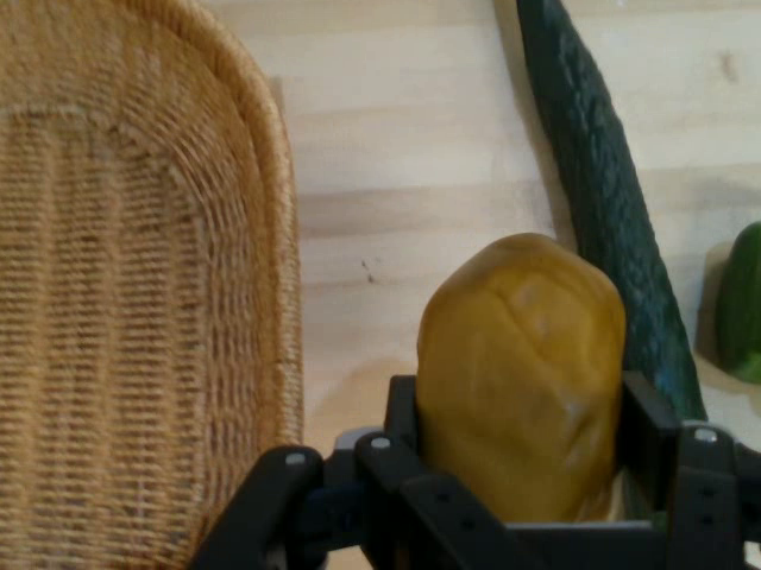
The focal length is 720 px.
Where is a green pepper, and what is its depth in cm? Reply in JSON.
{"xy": [743, 304], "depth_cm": 33.3}
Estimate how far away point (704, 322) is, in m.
0.361
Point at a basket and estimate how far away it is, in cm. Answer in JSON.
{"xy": [143, 297], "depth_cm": 33.3}
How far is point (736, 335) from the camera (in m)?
0.334
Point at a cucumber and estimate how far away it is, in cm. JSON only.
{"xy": [601, 202], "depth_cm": 34.7}
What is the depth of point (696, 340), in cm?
35.7
